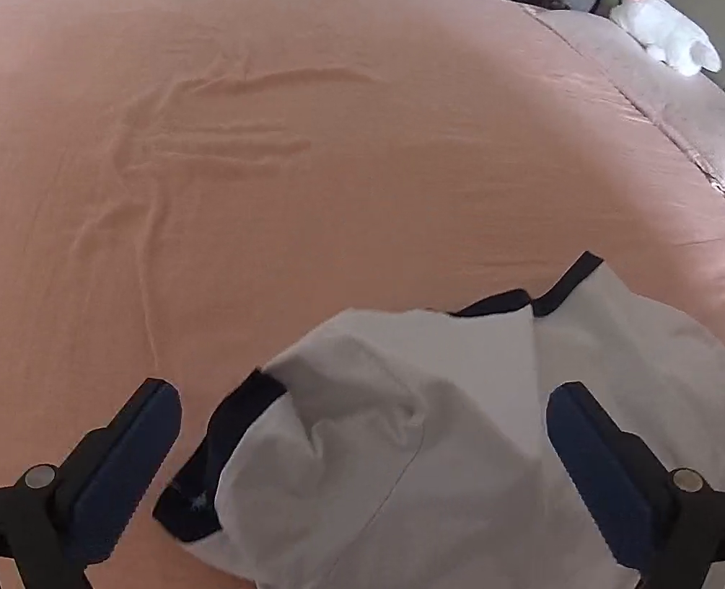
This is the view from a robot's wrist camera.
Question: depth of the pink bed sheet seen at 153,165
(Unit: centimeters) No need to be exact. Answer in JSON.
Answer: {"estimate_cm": 33}

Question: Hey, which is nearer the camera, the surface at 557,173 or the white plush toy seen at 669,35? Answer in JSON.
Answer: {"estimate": "surface at 557,173"}

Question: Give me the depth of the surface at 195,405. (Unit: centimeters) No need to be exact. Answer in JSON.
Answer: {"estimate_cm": 23}

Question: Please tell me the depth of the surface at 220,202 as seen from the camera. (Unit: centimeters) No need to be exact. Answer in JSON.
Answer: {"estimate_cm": 32}

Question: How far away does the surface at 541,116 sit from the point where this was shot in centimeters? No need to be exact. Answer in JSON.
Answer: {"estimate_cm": 52}

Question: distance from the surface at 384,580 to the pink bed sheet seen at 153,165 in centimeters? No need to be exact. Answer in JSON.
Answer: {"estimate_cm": 33}

